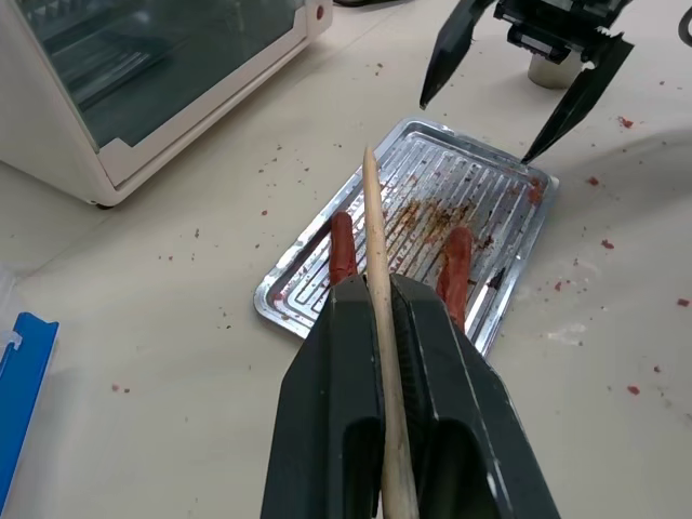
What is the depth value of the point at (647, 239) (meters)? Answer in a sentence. The depth is 0.297 meters.
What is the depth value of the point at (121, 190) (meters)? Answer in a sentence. The depth is 0.293 meters.
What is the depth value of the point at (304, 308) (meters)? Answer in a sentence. The depth is 0.264 meters.
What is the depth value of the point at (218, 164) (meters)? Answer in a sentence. The depth is 0.356 meters.
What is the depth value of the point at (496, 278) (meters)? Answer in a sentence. The depth is 0.274 meters.
